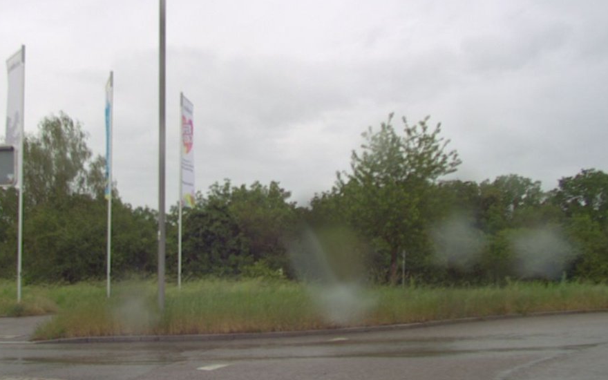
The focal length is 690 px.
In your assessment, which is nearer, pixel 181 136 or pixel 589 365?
pixel 589 365

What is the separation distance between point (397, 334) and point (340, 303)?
4.45ft

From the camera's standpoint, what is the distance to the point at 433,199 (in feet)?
95.3

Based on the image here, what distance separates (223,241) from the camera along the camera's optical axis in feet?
162

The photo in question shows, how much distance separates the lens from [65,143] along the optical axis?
4834 centimetres

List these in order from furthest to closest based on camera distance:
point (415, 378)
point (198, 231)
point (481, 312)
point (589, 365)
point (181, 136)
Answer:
1. point (198, 231)
2. point (181, 136)
3. point (481, 312)
4. point (589, 365)
5. point (415, 378)

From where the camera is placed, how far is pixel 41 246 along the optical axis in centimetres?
3815

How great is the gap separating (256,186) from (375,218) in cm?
4163

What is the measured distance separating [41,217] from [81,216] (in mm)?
3674

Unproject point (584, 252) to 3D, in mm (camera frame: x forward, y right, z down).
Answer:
(53009, 19912, 4550)

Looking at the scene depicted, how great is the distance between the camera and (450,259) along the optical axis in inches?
2228

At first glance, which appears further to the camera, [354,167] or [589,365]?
[354,167]

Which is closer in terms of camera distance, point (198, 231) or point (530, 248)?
point (198, 231)

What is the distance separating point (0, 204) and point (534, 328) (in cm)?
3948

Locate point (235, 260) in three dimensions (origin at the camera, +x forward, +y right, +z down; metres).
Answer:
(48.05, -4.86, 4.80)

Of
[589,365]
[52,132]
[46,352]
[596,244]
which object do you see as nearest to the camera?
[589,365]

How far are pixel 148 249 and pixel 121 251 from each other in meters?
1.48

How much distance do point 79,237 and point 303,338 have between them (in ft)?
89.9

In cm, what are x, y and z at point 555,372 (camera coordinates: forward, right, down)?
(885, 307, 221)

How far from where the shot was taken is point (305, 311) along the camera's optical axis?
14377 millimetres

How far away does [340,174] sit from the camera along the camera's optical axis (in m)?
28.3

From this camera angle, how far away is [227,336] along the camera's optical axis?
13.4 meters

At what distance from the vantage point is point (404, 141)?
30272 mm
